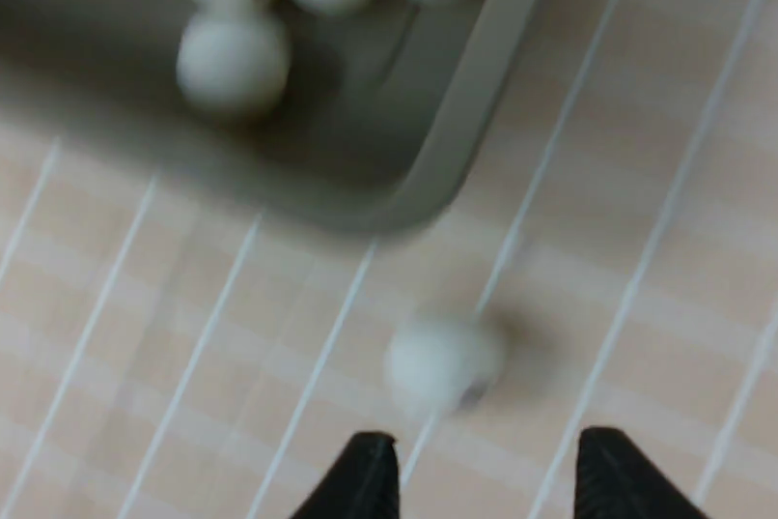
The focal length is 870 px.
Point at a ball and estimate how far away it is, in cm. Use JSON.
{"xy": [236, 40], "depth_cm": 32.0}
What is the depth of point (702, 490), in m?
0.300
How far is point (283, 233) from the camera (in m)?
0.341
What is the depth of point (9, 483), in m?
0.356
